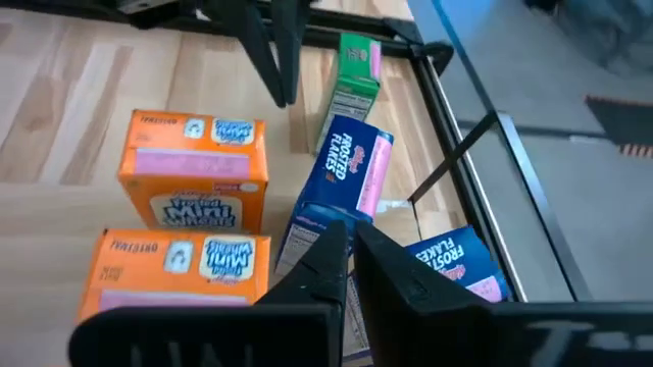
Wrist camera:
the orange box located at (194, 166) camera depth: 7 inches
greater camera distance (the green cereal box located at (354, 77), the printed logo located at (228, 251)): the green cereal box
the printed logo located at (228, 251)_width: 1 inch
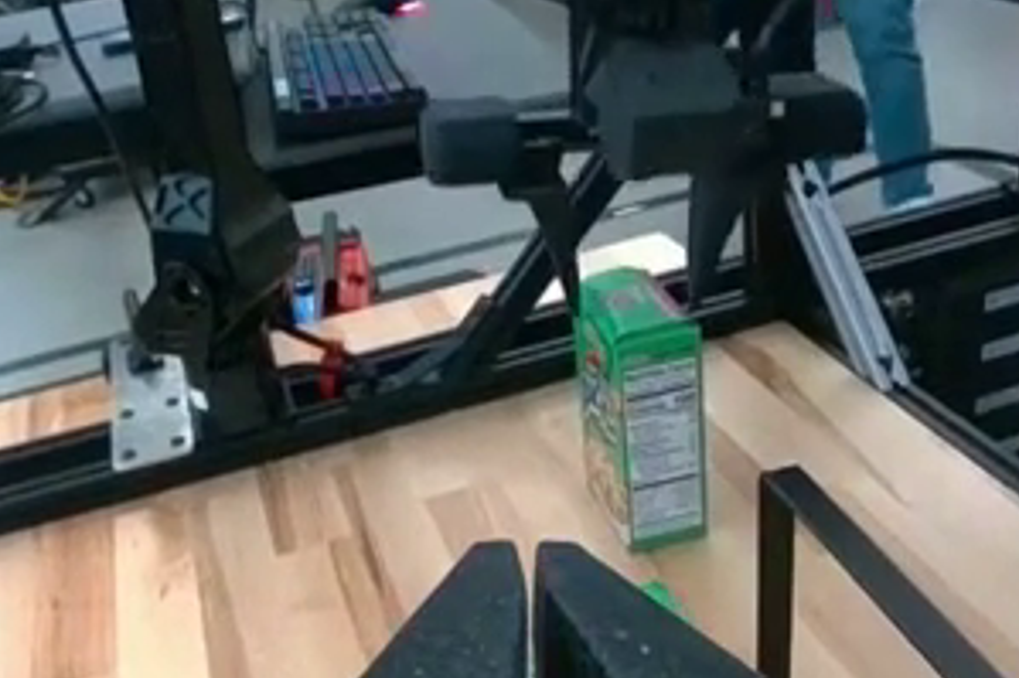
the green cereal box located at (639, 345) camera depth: 20 inches
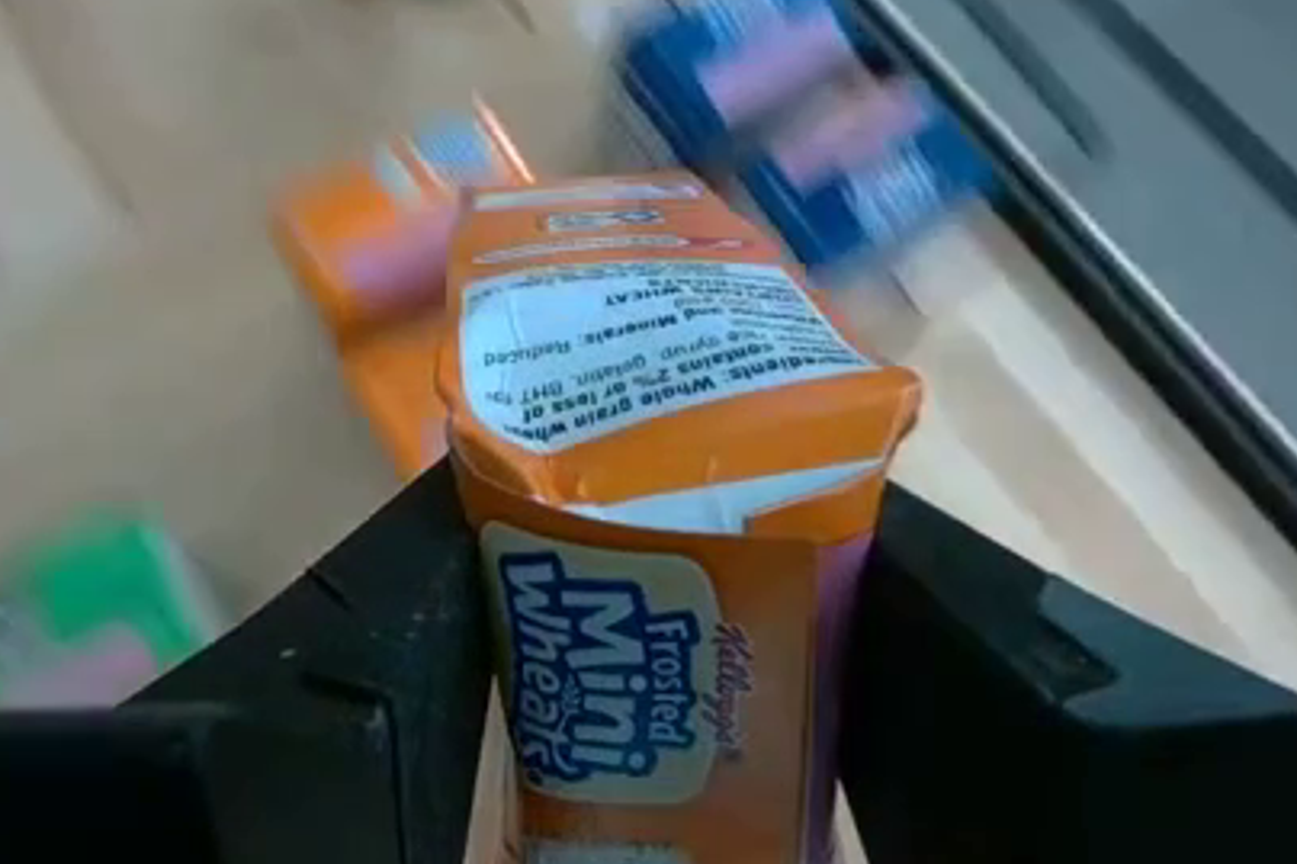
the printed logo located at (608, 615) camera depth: 3 inches
